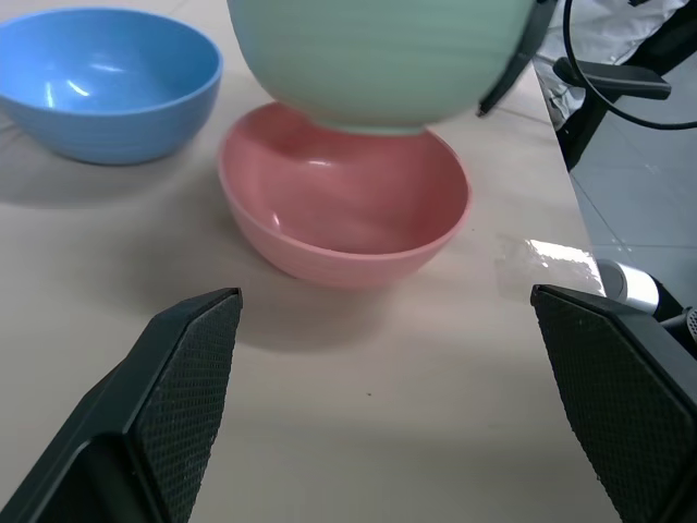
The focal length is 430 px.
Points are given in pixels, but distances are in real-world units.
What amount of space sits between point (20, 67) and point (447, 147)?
268mm

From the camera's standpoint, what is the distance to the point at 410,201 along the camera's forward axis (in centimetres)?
25.8

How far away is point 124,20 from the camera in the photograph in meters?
0.299

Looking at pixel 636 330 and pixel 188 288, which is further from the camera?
pixel 188 288

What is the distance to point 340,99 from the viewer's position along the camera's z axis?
183mm

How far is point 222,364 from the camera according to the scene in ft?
0.284

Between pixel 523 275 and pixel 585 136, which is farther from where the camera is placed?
pixel 585 136

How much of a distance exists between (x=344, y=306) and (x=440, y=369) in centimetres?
5.8

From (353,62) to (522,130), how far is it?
266mm

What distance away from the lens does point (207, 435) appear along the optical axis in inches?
3.00

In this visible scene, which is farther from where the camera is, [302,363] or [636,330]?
[302,363]

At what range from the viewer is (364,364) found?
0.678ft

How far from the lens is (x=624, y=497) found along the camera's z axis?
0.227 ft

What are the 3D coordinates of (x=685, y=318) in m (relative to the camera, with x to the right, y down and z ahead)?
(0.249, 0.041, 0.314)

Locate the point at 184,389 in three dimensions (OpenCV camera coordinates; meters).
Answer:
(-0.026, 0.020, 0.068)

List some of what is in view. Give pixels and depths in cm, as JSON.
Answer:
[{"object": "green bowl", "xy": [381, 60], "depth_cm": 16.6}, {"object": "pink bowl", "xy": [344, 202], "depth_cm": 26.6}]

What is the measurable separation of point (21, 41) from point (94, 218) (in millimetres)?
136

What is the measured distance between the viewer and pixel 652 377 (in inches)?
2.44
